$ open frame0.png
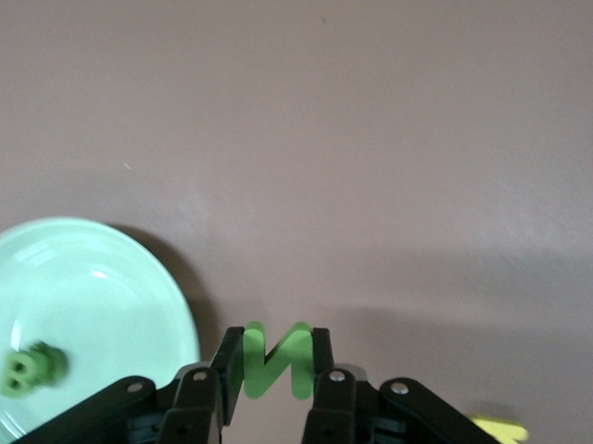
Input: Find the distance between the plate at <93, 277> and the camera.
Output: ~273 mm
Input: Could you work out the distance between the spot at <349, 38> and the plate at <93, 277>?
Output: ~267 mm
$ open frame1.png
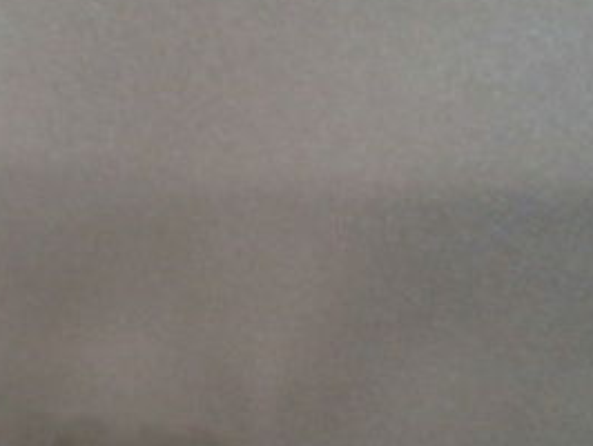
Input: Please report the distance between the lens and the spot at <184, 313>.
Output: ~156 mm
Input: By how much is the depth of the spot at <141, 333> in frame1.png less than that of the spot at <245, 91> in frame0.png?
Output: 117 mm
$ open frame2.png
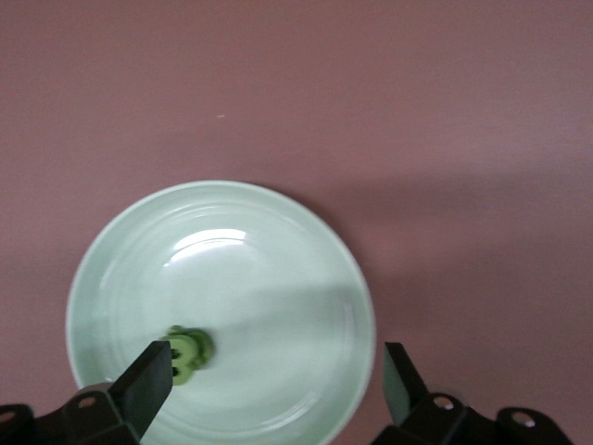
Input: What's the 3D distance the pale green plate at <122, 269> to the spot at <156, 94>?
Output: ~123 mm
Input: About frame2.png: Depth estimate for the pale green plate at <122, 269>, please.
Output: ~247 mm
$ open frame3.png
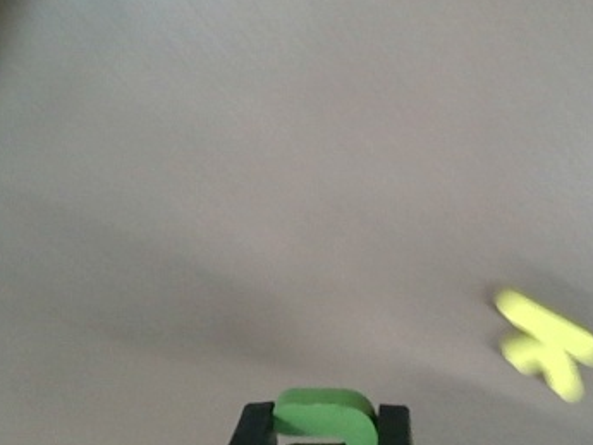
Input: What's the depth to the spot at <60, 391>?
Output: ~232 mm
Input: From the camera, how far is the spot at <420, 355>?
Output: ~213 mm
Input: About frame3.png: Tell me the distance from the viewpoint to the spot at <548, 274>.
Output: ~203 mm
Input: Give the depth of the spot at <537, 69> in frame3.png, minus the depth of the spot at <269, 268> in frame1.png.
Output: 36 mm
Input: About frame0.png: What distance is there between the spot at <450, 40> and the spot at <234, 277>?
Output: ~236 mm
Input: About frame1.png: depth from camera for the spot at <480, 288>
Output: ~162 mm
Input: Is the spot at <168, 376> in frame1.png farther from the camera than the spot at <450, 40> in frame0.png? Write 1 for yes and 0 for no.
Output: 0
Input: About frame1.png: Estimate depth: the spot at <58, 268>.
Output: ~153 mm
